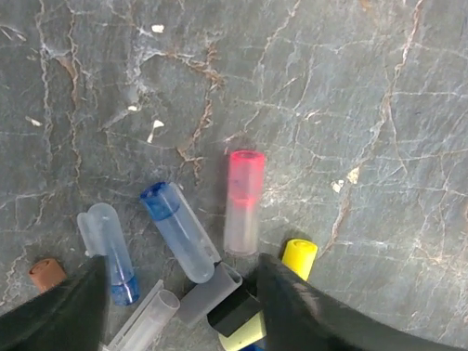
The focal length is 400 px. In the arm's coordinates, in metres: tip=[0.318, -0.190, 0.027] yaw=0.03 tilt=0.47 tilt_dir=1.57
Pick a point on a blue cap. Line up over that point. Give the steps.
Blue cap: at (158, 197)
Spot straight below the gripper: (182, 250)
Gap right in the image ~ -0.009 m
Gap up in the image ~ 0.023 m
Image right, in the arm's axes = (cos(yaw), sin(yaw)) = (cos(0.03), sin(0.03)) = (1.000, 0.030)
Image up, in the arm's axes = (-sin(yaw), cos(yaw)) = (-0.030, 1.000)
Move = gap right * image right + gap up * image up = -0.009 * (1.000, 0.030) + 0.023 * (-0.030, 1.000) = (-0.010, 0.023) m
New position = tip + move = (0.318, -0.190) + (-0.010, 0.023) = (0.308, -0.167) m
Distance to move = sqrt((-0.010)**2 + 0.023**2) = 0.025 m
Already lined up (within 0.02 m)? 0.025 >= 0.02, so no
